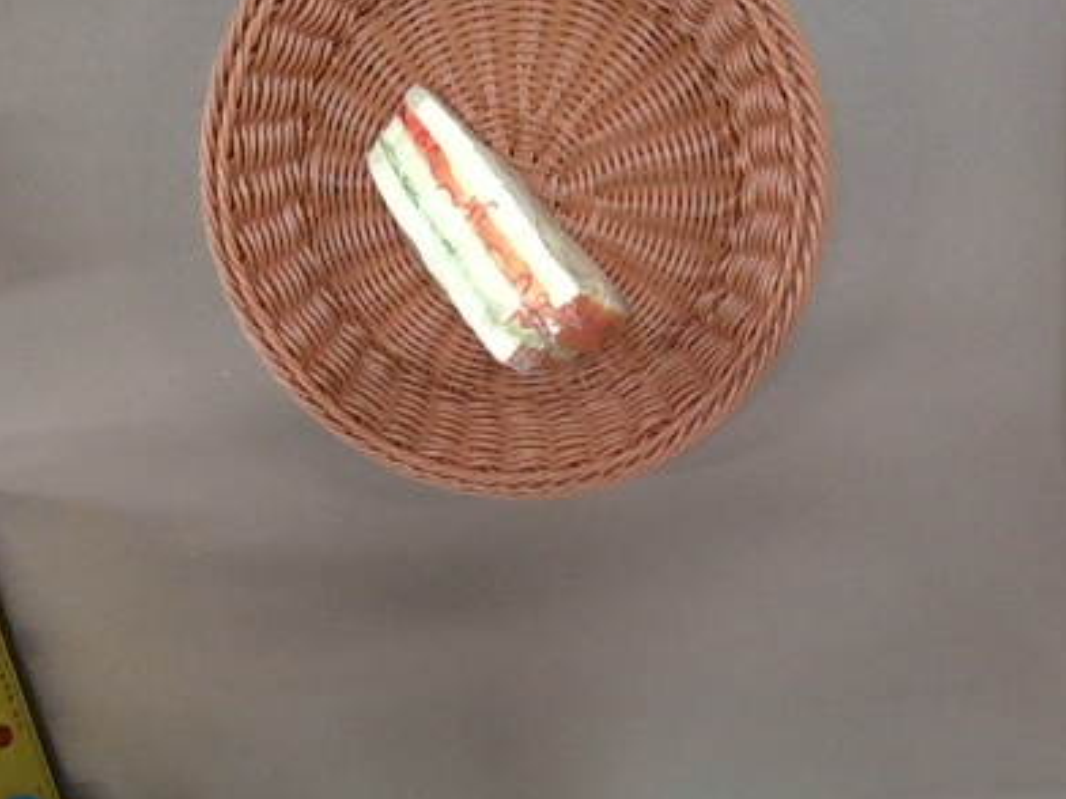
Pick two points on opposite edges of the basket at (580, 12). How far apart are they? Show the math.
Physical size: about 28.8 cm
Edges: (205, 183), (825, 183)
Apparent size = 825 - 205 = 620 px
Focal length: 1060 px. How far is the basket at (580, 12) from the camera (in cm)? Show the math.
Depth = focal length * physical size / apparent size = 1060 * 28.8 / 620 = 49.2 cm
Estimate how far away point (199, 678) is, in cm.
65.8
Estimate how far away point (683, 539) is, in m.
0.613
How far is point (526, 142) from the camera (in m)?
0.517
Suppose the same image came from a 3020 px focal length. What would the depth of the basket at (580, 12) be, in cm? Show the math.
Depth = focal length * physical size / apparent size = 3020 * 28.8 / 620 = 140.3 cm
